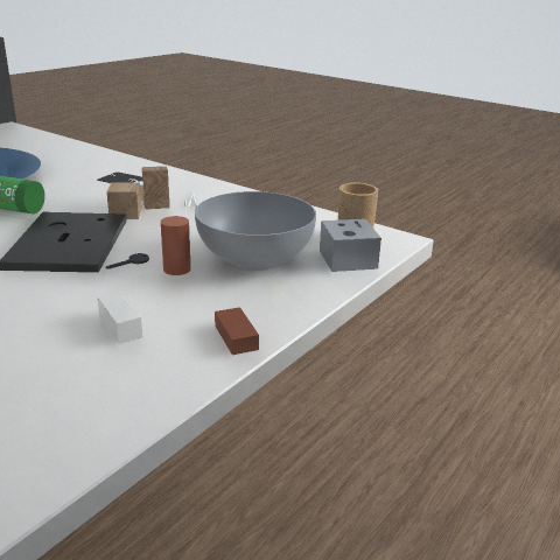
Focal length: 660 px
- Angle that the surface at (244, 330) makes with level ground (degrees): 1
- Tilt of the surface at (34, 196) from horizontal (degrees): 90
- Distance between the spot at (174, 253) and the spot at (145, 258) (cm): 6.5
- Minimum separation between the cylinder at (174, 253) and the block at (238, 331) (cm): 13.1
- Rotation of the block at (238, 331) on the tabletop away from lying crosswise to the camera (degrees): 69
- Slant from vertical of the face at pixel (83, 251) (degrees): 90
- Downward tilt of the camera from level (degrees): 27
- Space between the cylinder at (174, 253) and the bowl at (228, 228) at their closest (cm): 1.0
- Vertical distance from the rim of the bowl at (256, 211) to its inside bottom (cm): 6.3
